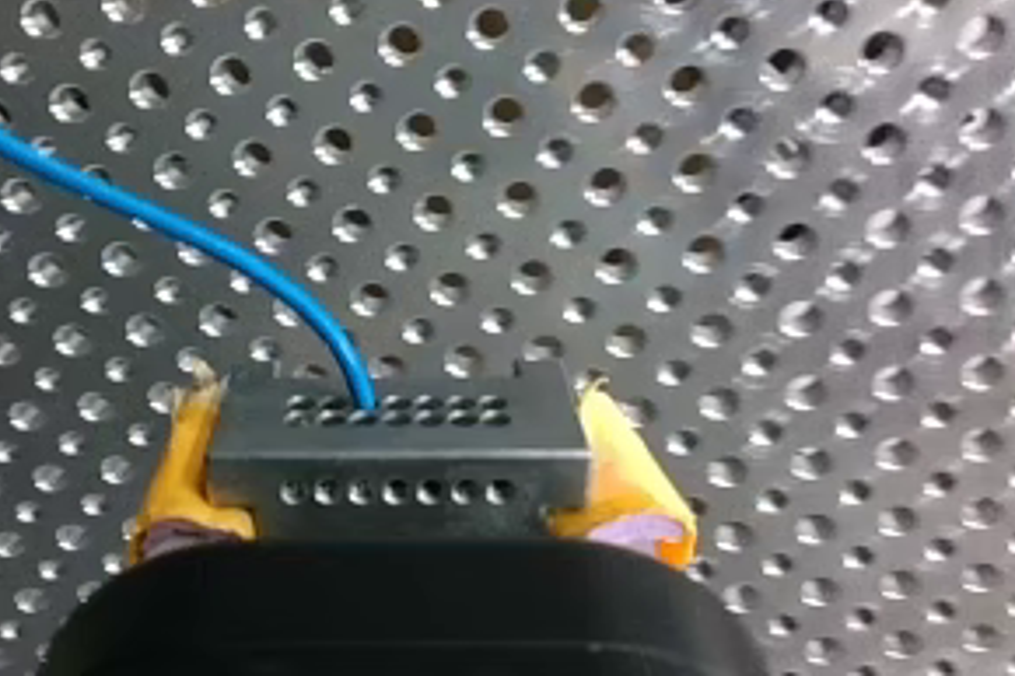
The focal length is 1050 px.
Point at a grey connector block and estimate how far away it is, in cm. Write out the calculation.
Position in the image: (453, 464)
Edges: (210, 464), (585, 447)
Size in pixels = √((585 - 210)² + (464 - 447)²) = 375 px
Physical size ≈ 4.0 cm
Depth = focal length × physical size / size in pixels = 1050 × 4.0 / 375 = 11.2 cm
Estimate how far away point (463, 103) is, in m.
0.239
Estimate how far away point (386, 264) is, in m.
0.257
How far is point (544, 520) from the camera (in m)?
0.114
